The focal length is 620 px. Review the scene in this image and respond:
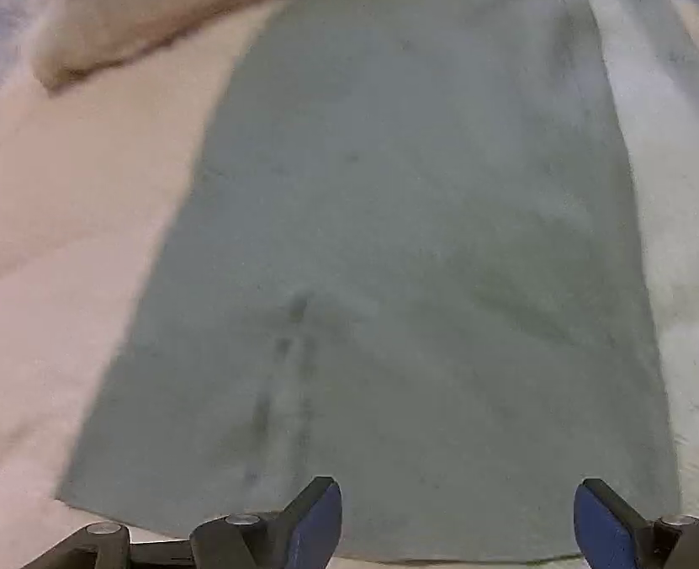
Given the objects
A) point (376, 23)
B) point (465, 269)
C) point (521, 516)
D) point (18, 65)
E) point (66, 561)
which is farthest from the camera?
point (18, 65)

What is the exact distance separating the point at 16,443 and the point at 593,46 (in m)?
0.739

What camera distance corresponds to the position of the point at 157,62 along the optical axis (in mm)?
885

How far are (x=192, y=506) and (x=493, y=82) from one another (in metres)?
0.490

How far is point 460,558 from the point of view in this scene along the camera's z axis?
0.359 m

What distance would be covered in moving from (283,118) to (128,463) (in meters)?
0.404

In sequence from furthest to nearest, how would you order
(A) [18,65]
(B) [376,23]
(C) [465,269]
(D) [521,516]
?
(A) [18,65] > (B) [376,23] > (C) [465,269] > (D) [521,516]

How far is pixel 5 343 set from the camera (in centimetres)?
67.2

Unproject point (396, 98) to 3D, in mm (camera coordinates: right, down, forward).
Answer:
(46, -199, 638)

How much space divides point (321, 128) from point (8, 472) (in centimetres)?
49.1

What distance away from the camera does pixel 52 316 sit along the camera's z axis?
0.662 metres

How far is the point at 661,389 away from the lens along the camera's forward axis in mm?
369

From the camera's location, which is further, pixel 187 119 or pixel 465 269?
pixel 187 119

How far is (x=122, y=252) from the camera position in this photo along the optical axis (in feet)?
2.196

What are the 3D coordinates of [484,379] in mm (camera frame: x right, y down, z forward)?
(93, 65, 418)

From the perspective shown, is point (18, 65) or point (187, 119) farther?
point (18, 65)

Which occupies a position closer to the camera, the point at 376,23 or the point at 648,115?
the point at 648,115

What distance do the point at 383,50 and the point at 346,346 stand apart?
0.395m

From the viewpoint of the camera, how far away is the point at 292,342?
49.9cm

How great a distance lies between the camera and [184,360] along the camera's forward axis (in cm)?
54.1

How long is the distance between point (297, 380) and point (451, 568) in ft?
0.616

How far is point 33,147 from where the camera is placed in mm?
908

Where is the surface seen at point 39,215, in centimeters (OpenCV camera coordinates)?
(-43.8, -10.4, 79.0)
